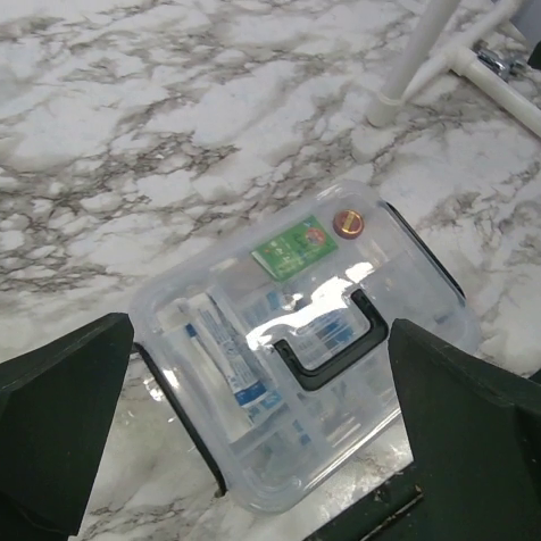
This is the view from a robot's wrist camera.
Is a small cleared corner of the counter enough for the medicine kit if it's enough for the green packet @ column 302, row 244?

No.

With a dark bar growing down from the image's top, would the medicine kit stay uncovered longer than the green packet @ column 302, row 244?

Yes.

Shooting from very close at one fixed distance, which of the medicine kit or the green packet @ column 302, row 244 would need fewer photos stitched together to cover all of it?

The green packet.

